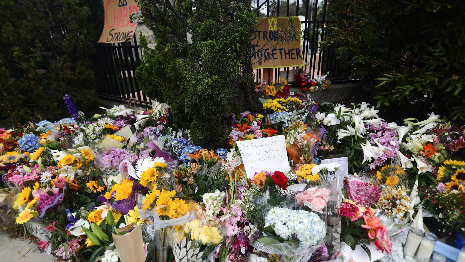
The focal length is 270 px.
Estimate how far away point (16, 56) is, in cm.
257.4
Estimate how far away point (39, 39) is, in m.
2.80
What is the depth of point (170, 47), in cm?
151.6
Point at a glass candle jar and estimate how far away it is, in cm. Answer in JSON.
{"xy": [413, 240], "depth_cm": 108.4}
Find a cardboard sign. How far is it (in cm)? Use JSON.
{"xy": [274, 45], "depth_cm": 215.0}
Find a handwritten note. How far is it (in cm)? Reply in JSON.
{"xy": [264, 155], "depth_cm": 137.2}
